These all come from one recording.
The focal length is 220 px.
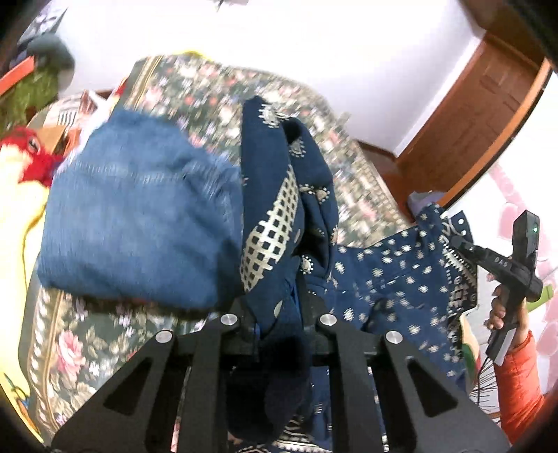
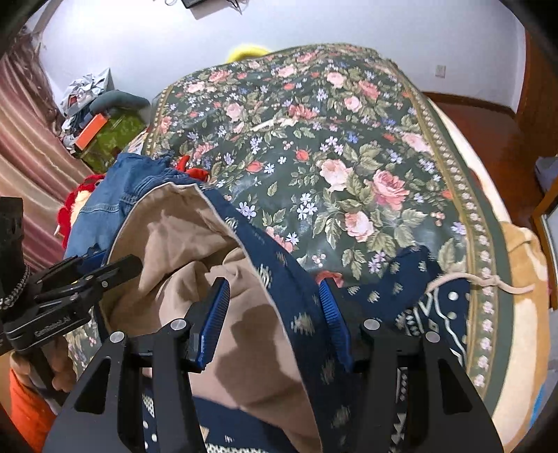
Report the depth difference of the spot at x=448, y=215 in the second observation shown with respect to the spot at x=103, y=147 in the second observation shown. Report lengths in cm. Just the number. -90.4
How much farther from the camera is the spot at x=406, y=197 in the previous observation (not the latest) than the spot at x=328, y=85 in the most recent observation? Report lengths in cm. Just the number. 135.3
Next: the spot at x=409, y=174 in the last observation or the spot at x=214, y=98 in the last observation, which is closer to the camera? spot at x=409, y=174 in the last observation
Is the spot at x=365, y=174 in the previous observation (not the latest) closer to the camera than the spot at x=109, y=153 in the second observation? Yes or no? Yes
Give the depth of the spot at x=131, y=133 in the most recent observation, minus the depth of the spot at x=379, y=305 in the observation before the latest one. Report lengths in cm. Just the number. 104.9
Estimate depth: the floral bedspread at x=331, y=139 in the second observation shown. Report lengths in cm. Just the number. 26.0
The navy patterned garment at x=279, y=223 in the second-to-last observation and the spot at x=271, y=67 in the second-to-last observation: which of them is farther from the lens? spot at x=271, y=67 in the second-to-last observation
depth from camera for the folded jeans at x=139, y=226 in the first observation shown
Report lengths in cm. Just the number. 17.0
